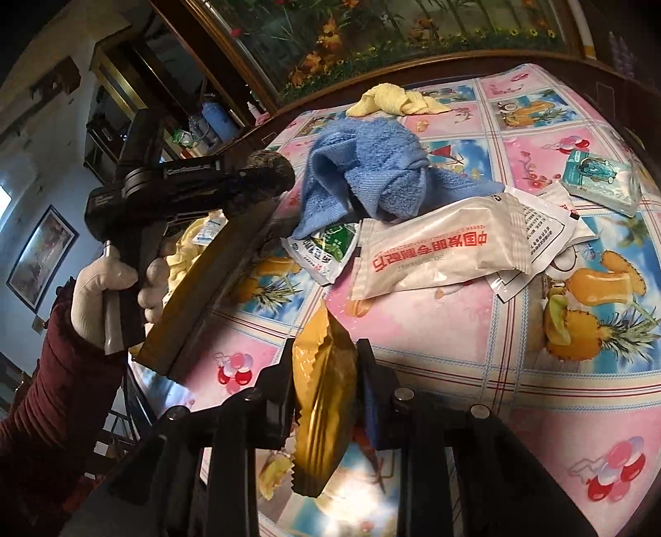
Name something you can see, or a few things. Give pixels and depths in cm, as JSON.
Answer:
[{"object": "gold foil pouch", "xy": [322, 397], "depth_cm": 7.9}]

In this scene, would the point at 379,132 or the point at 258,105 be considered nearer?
the point at 379,132

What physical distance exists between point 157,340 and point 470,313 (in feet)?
0.988

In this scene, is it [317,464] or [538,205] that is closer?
[317,464]

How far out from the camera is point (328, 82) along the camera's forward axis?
1.063 m

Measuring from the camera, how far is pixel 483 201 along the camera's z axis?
4.97 inches

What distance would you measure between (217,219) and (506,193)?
1.325 feet

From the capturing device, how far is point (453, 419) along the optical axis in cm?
6.7

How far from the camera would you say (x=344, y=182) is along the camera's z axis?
0.563 feet

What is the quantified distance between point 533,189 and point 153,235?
12.86 inches

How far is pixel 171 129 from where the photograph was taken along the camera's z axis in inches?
62.27

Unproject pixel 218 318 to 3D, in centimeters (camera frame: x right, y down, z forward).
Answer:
(-12.1, 4.2, 26.3)

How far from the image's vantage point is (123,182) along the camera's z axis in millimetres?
132

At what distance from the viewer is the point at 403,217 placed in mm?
163

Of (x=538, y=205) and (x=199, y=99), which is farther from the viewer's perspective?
(x=199, y=99)

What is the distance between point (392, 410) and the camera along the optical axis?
0.073 metres

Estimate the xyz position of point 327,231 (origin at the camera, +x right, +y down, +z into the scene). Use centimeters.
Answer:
(0.0, -4.2, 21.9)
